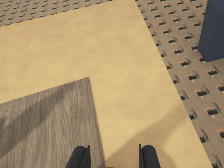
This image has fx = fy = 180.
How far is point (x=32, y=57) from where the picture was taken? 58.2 cm
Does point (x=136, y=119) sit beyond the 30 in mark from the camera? nope
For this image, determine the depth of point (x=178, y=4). 216.2 cm
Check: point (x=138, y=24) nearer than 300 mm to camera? nope
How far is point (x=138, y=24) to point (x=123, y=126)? 36.7 cm
